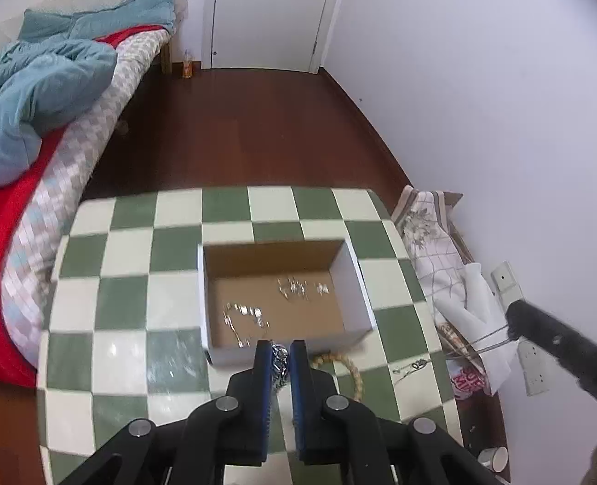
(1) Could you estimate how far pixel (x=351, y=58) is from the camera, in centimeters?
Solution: Relative to the camera, pixel (x=351, y=58) sits at a depth of 160.8 cm.
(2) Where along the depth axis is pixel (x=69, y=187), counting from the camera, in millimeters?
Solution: The z-distance from the camera to pixel (x=69, y=187) is 416 mm.
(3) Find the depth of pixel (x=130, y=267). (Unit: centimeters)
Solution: The estimated depth of pixel (x=130, y=267) from the camera is 34.2 cm.
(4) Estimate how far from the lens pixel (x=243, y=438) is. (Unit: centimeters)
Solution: Relative to the camera, pixel (x=243, y=438) sits at a depth of 6.2 cm.
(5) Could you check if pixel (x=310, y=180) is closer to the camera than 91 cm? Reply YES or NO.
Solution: NO
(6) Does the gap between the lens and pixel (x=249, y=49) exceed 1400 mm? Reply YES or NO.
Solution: YES
